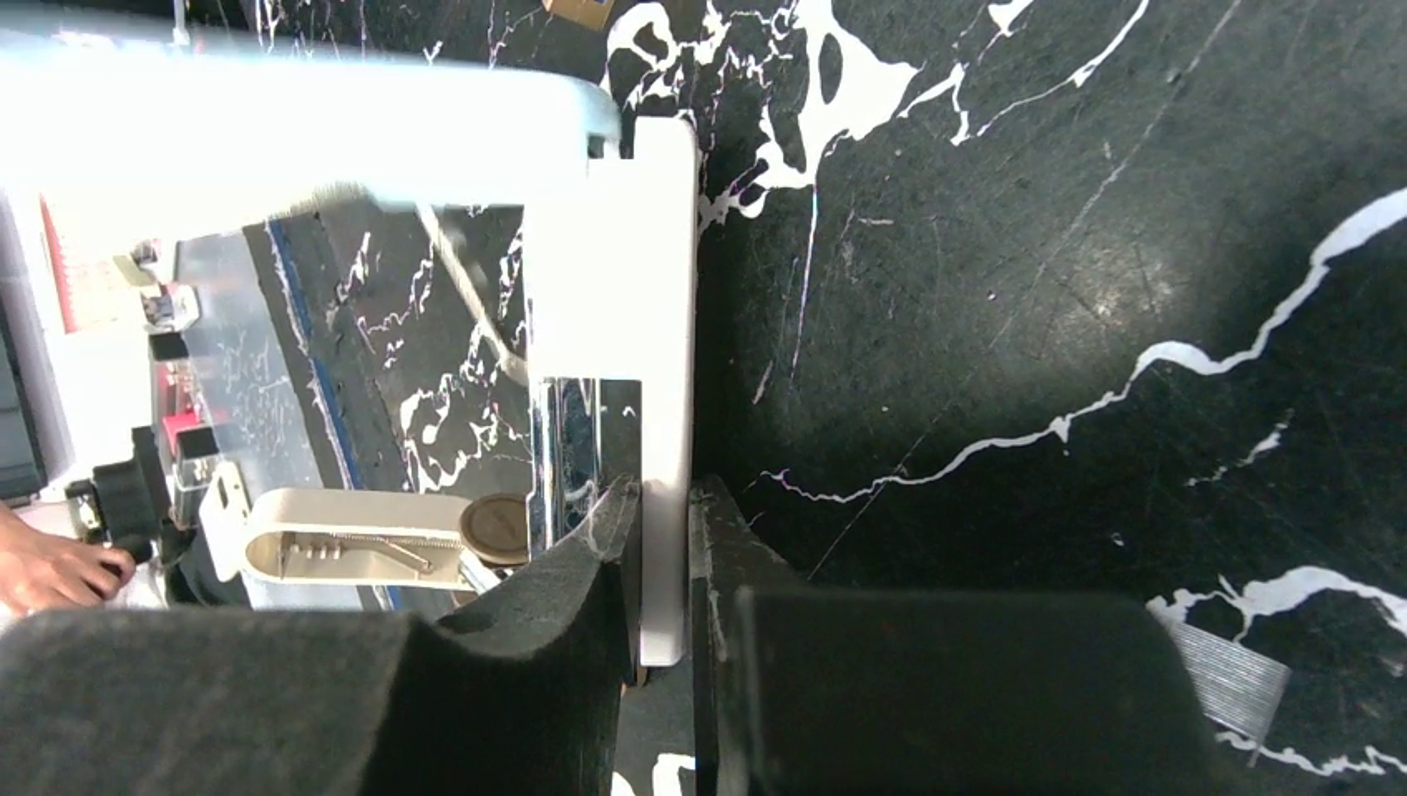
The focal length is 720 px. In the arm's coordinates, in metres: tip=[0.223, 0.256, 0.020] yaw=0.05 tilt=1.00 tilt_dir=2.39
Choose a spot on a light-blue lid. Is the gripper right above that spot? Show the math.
Light-blue lid: pixel (299, 116)
Where the gripper would land: (701, 479)
Offset right in the image ≈ -0.017 m
Offset up in the image ≈ 0.070 m
Image right, in the arm's axes = (cos(yaw), sin(yaw)) = (cos(0.05), sin(0.05)) = (0.999, 0.050)
Image up, in the arm's axes = (-sin(yaw), cos(yaw)) = (-0.050, 0.999)
Move = offset right × image right + offset up × image up = -0.017 × (0.999, 0.050) + 0.070 × (-0.050, 0.999) = (-0.020, 0.069) m
Target = tip + move = (0.223, 0.256) + (-0.020, 0.069) = (0.203, 0.325) m
Distance to move = √((-0.020)² + 0.069²) = 0.072 m
Lined up (within 0.02 m)? 0.072 ≥ 0.02, so no
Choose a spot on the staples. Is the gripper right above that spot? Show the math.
Staples: pixel (1228, 680)
Where the gripper would land: (701, 479)
Offset right in the image ≈ 0.096 m
Offset up in the image ≈ -0.003 m
Image right, in the arm's axes = (cos(yaw), sin(yaw)) = (cos(0.05), sin(0.05)) = (0.999, 0.050)
Image up, in the arm's axes = (-sin(yaw), cos(yaw)) = (-0.050, 0.999)
Move = offset right × image right + offset up × image up = 0.096 × (0.999, 0.050) + (-0.003) × (-0.050, 0.999) = (0.096, 0.002) m
Target = tip + move = (0.223, 0.256) + (0.096, 0.002) = (0.319, 0.258) m
Distance to move = √(0.096² + 0.002²) = 0.096 m
Lined up (within 0.02 m)? 0.096 ≥ 0.02, so no
